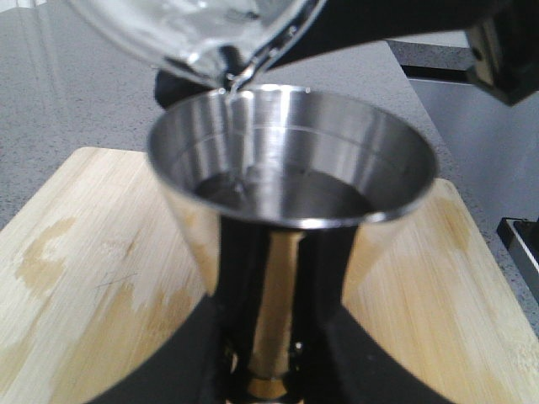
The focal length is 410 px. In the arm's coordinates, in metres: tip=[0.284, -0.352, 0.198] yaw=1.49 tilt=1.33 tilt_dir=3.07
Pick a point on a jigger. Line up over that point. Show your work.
Jigger: at (290, 198)
Spot straight below the gripper: (268, 303)
Error right in the picture ≈ 0.004 m
Error up in the picture ≈ -0.001 m
Picture right, in the arm's axes = (cos(yaw), sin(yaw)) = (cos(1.49), sin(1.49)) = (0.081, 0.997)
Picture up, in the arm's axes = (-sin(yaw), cos(yaw)) = (-0.997, 0.081)
Move = error right × picture right + error up × picture up = 0.004 × (0.081, 0.997) + (-0.001) × (-0.997, 0.081) = (0.001, 0.004) m
New position = tip + move = (0.284, -0.352) + (0.001, 0.004) = (0.285, -0.348) m
Distance to move = √(0.001² + 0.004²) = 0.004 m
Lined up already (within 0.02 m)? 0.004 < 0.02, so yes
